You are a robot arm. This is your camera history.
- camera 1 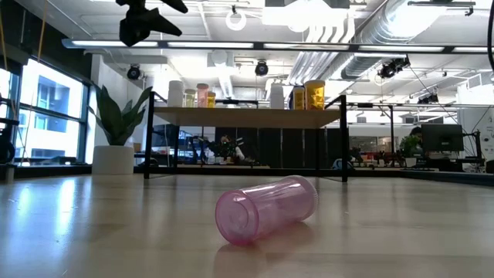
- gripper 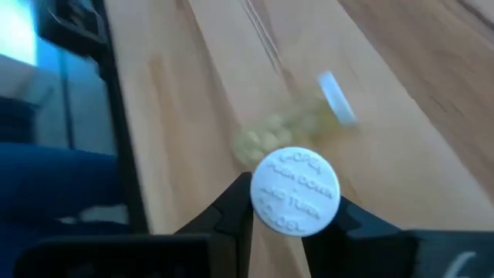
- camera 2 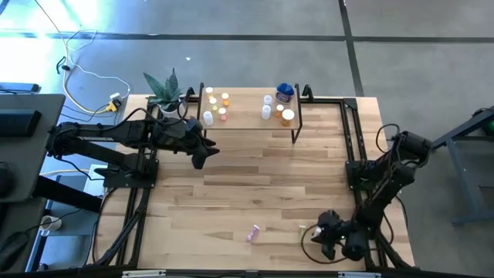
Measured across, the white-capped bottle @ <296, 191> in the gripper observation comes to 0.9 inches.
